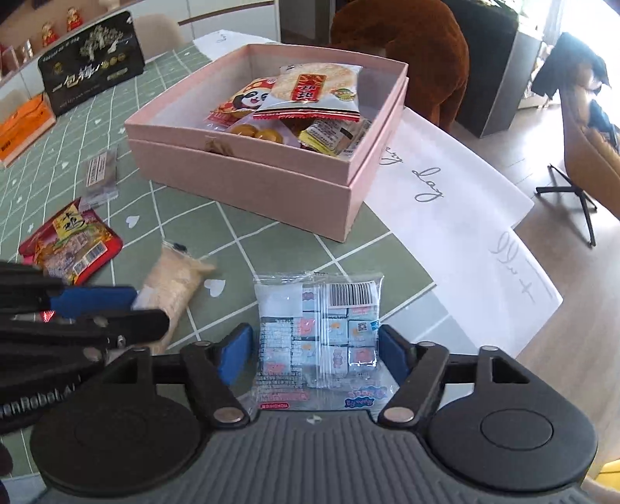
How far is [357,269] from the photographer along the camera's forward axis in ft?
0.61

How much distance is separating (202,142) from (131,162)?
15.4cm

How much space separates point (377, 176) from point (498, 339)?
0.16 metres

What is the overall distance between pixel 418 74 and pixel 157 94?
2.177 ft

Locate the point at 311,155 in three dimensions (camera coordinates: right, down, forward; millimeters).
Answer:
(-1, -57, 147)

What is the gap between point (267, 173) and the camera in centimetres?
16.9

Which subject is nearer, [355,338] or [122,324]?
[122,324]

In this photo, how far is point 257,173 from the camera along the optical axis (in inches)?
6.75

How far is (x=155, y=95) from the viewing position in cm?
34.9

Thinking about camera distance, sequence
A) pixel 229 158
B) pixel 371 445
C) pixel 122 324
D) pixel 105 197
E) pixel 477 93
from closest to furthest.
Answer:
pixel 371 445 → pixel 122 324 → pixel 229 158 → pixel 105 197 → pixel 477 93

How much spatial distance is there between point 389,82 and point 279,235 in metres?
0.20

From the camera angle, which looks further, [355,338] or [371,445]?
[355,338]

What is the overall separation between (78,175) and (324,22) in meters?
3.17

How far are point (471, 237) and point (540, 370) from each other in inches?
43.71

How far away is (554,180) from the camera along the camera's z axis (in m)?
1.42

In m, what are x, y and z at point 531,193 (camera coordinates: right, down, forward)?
(1.307, -0.414, 1.340)

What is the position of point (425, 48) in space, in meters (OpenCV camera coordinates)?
(0.308, -0.588, 0.589)

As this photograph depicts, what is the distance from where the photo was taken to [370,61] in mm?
242

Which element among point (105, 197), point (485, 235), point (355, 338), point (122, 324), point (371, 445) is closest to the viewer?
point (371, 445)

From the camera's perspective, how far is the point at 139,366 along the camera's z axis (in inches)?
2.72

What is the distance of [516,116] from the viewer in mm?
1839

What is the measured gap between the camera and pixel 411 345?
10.2 cm
